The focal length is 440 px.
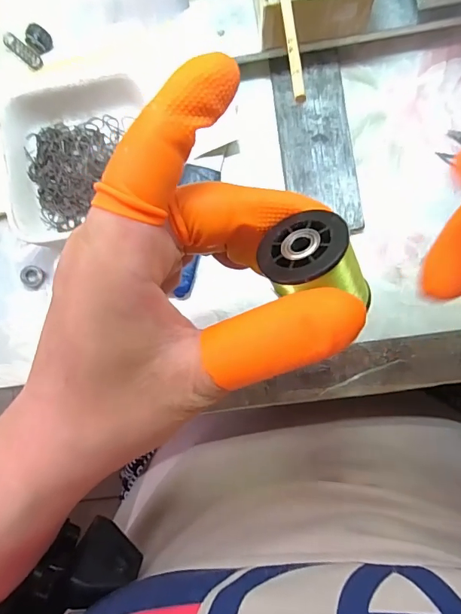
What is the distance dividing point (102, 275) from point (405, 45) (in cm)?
23.0

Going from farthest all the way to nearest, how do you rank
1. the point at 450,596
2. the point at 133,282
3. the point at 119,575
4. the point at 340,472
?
the point at 340,472
the point at 119,575
the point at 450,596
the point at 133,282

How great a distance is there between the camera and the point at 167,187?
4.53 inches

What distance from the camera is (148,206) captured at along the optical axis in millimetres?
112

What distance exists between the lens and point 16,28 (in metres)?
0.257

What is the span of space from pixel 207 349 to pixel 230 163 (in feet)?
0.498

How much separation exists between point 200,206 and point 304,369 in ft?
0.414

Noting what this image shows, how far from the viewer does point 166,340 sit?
125mm

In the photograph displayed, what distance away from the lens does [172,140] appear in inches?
4.38

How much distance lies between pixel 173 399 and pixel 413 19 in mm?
228

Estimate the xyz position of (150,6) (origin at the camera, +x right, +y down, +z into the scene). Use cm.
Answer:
(-4.7, -17.7, 25.6)

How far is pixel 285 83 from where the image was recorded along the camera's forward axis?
0.242 meters

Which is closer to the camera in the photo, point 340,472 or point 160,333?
point 160,333

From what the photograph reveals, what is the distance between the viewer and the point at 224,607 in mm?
155

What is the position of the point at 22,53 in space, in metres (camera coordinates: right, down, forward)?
(-0.121, -0.148, 0.253)

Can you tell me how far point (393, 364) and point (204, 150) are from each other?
6.01 inches

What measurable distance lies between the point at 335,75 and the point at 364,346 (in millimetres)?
150

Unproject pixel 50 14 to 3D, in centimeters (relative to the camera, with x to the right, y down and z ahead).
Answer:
(-10.7, -17.4, 25.8)

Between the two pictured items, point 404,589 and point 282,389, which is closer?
point 404,589

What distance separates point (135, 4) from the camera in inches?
10.11

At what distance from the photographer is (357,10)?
0.204 m

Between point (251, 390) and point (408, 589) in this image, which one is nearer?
point (408, 589)

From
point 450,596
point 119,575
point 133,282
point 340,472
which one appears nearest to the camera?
point 133,282
